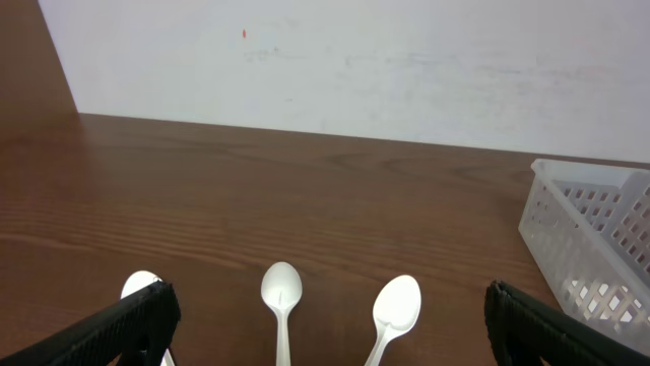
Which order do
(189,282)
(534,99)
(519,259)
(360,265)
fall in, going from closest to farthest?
(189,282) → (360,265) → (519,259) → (534,99)

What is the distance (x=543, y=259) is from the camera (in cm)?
33.7

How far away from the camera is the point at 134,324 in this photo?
0.08 m

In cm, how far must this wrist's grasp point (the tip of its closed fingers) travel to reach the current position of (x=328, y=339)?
19.3

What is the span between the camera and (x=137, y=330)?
7.7 centimetres

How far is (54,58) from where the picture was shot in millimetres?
584

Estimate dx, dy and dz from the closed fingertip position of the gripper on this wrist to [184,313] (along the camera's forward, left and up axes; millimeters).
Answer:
(182, 120, -76)

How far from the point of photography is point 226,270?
12.58 inches

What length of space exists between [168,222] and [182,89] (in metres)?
0.32

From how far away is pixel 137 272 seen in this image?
0.956 feet

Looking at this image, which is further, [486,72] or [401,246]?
[486,72]

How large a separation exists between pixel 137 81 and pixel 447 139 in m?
0.58

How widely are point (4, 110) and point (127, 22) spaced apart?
0.23 m

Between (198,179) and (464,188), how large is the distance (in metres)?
0.38

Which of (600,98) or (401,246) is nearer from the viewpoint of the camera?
(401,246)

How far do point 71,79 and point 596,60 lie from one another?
906mm

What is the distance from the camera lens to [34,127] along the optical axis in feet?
1.85

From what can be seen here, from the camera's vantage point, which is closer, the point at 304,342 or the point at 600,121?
the point at 304,342

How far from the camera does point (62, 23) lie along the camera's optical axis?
559 mm

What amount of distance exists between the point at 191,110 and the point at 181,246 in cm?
35.7

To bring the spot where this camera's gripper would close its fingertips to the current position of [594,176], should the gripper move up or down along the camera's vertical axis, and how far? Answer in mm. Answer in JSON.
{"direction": "up", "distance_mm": 42}

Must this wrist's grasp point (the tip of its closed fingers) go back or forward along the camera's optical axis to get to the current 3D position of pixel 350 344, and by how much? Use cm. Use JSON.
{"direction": "forward", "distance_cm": 16.7}

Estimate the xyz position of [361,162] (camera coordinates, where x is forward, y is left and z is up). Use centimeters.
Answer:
(53.2, -5.3, 3.5)

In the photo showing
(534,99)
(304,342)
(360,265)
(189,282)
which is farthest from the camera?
(534,99)

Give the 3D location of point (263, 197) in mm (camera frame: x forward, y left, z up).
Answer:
(432, 84, -18)

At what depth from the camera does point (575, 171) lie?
0.36 metres

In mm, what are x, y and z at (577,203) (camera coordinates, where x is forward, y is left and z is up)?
(376, -287, -23)
